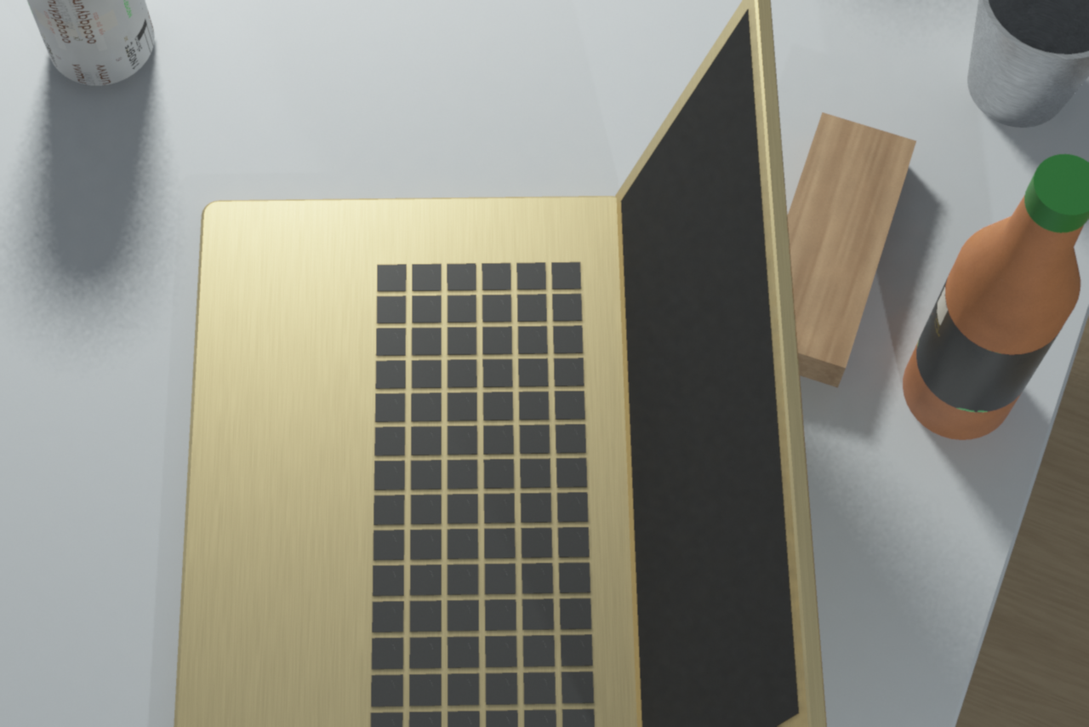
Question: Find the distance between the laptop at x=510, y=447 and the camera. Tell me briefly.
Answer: The camera is 1036 mm from the laptop at x=510, y=447.

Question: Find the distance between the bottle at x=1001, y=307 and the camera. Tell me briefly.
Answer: The camera is 919 mm from the bottle at x=1001, y=307.

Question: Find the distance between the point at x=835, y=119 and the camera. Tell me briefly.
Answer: The camera is 1100 mm from the point at x=835, y=119.

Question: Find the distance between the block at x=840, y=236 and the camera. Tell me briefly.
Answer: The camera is 1071 mm from the block at x=840, y=236.

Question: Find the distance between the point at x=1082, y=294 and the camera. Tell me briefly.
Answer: The camera is 1090 mm from the point at x=1082, y=294.

